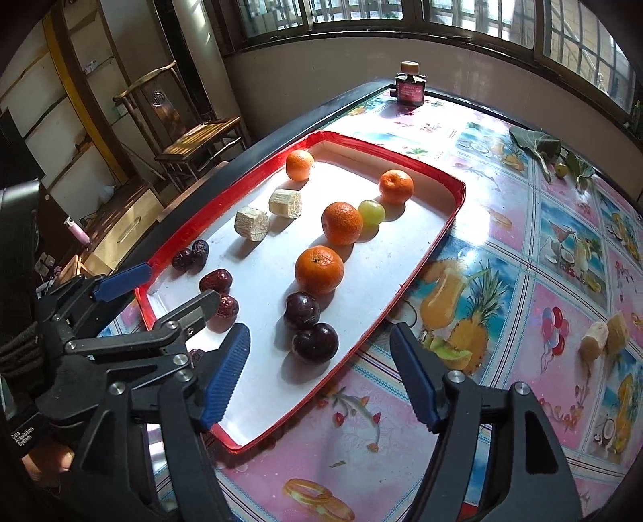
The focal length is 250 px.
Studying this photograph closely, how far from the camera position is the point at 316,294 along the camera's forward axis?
196 mm

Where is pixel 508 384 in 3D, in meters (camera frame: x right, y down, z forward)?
(0.143, 0.090, 0.128)

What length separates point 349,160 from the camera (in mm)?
286

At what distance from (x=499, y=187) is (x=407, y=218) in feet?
0.487

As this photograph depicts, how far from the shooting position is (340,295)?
0.195m

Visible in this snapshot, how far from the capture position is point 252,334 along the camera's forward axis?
18.7 cm

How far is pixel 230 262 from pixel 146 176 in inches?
74.33

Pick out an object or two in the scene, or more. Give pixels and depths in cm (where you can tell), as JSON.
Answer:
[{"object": "tray", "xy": [442, 225]}, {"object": "fruit-print cloth", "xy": [523, 261], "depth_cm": 17.9}, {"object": "small dark bottle", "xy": [410, 86], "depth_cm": 35.2}, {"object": "small fruit", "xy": [560, 168]}]

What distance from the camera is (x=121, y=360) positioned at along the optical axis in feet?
0.262

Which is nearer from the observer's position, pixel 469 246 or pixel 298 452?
pixel 298 452

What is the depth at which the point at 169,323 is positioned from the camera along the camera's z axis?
0.355ft

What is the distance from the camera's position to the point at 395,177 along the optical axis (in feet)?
0.716

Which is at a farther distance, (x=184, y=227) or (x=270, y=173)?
(x=270, y=173)

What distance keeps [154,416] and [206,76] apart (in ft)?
6.193

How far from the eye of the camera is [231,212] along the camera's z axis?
0.266 m

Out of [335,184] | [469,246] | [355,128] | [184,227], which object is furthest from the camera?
[355,128]

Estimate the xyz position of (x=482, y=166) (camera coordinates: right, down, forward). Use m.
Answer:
(0.220, -0.132, 0.261)

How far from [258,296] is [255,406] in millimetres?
92
